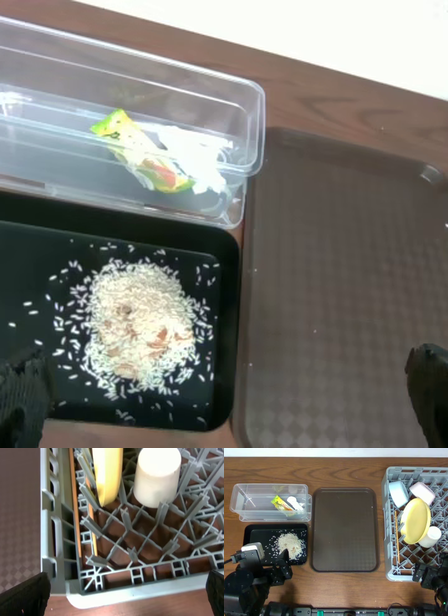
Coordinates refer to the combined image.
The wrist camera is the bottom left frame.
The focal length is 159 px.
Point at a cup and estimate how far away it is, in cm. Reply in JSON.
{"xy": [156, 473], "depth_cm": 20.8}
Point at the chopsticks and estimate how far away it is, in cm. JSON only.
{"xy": [75, 504], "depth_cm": 30.3}
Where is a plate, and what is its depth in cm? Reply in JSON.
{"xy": [104, 469], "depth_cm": 17.3}
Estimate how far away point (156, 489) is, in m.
0.230
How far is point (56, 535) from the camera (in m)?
0.234
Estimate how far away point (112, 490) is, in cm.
19.5
